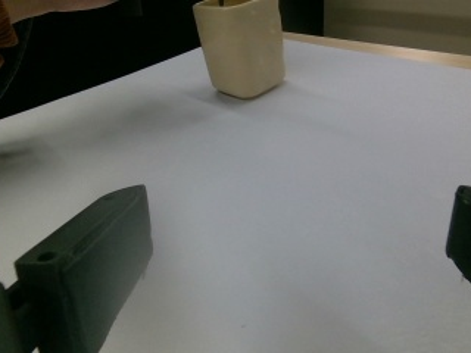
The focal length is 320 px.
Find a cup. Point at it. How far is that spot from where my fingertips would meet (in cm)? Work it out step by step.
Where the fingertips would meet: at (295, 200), depth ≈ 11.2 cm
Cup: at (239, 24), depth ≈ 34.6 cm
Forward = object depth − fingertip depth = 34.6 − 11.2 = 23.4 cm
Right of the fingertips ≈ -4.2 cm
Down from the fingertips ≈ -17.4 cm
Straight-line distance = √(forward² + right² + down²) = √(23.4² + (-4.2)² + (-17.4)²) = 29.5 cm
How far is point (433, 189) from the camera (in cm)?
23.8
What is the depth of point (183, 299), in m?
0.20
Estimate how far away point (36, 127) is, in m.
0.43
